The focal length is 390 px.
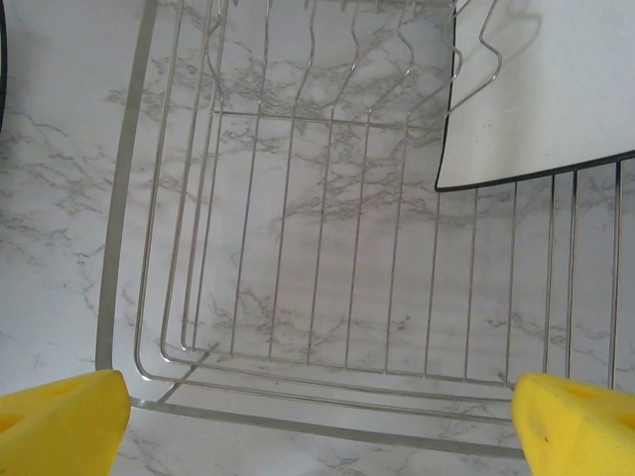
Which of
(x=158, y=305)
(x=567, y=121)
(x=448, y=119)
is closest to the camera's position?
(x=567, y=121)

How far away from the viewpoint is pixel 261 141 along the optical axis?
1.133 feet

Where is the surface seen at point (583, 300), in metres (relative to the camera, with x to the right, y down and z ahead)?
(0.218, 0.049, 0.316)

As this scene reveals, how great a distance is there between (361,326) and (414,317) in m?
0.044

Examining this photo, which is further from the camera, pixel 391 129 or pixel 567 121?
pixel 391 129

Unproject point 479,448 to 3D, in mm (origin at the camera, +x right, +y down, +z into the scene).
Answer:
(89, 114, 212)

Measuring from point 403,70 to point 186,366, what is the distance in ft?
1.048

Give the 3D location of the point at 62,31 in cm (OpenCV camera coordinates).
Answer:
(-24.2, -19.9, 36.7)

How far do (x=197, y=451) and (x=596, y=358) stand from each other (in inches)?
13.21

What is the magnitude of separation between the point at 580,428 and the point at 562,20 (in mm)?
254

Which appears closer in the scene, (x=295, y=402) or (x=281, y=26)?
(x=295, y=402)

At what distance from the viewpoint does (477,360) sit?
1.040 feet

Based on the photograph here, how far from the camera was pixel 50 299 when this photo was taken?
34.4 centimetres

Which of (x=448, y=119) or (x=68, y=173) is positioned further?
(x=68, y=173)

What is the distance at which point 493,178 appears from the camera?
0.838ft

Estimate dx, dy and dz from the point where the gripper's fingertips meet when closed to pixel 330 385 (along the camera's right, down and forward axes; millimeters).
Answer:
(11, 83, 229)

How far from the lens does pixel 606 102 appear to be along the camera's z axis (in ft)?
0.653

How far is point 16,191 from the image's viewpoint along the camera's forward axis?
355 millimetres

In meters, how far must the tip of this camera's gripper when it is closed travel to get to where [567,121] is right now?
0.214

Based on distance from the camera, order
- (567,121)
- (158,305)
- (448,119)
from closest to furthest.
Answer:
(567,121), (448,119), (158,305)

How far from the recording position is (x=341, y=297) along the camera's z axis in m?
0.328

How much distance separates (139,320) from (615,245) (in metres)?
0.372

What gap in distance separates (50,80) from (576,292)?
504 millimetres

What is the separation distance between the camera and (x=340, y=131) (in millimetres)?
342

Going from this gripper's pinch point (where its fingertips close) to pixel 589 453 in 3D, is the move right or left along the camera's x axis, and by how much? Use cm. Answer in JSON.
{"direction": "right", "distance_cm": 4.8}

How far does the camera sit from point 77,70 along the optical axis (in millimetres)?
362

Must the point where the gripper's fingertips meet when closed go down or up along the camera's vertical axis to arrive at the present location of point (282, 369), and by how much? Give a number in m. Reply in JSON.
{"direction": "down", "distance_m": 0.071}
